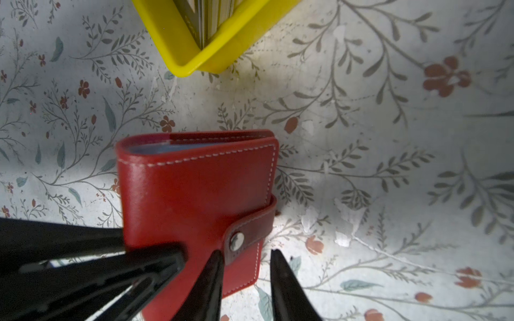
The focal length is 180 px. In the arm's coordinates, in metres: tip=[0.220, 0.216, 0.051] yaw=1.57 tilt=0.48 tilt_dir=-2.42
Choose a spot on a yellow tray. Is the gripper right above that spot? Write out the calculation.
Yellow tray: pixel (256, 16)
Going straight down, the gripper lands at: (258, 244)
Gap right in the picture ≈ 0.002 m
Gap up in the picture ≈ 0.112 m
Picture right, in the arm's axes = (cos(yaw), sin(yaw)) = (cos(1.57), sin(1.57)) = (0.001, 1.000)
Picture up, in the arm's axes = (-sin(yaw), cos(yaw)) = (-1.000, 0.001)
Move = gap right * picture right + gap up * picture up = 0.002 * (0.001, 1.000) + 0.112 * (-1.000, 0.001) = (-0.112, 0.002) m
New position = tip + move = (0.220, 0.216) + (-0.112, 0.002) = (0.108, 0.218) m
Length of the move = sqrt((-0.112)^2 + 0.002^2) = 0.112 m
Lined up (within 0.02 m)? 0.112 >= 0.02, so no
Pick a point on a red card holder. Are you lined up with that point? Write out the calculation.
Red card holder: pixel (195, 179)
Going straight down, the gripper lands at: (258, 244)
Gap right in the picture ≈ -0.016 m
Gap up in the picture ≈ 0.044 m
Picture right, in the arm's axes = (cos(yaw), sin(yaw)) = (cos(1.57), sin(1.57)) = (0.001, 1.000)
Picture up, in the arm's axes = (-sin(yaw), cos(yaw)) = (-1.000, 0.001)
Move = gap right * picture right + gap up * picture up = -0.016 * (0.001, 1.000) + 0.044 * (-1.000, 0.001) = (-0.044, -0.016) m
New position = tip + move = (0.220, 0.216) + (-0.044, -0.016) = (0.176, 0.200) m
Length of the move = sqrt((-0.044)^2 + (-0.016)^2) = 0.047 m
Lined up (within 0.02 m)? 0.047 >= 0.02, so no
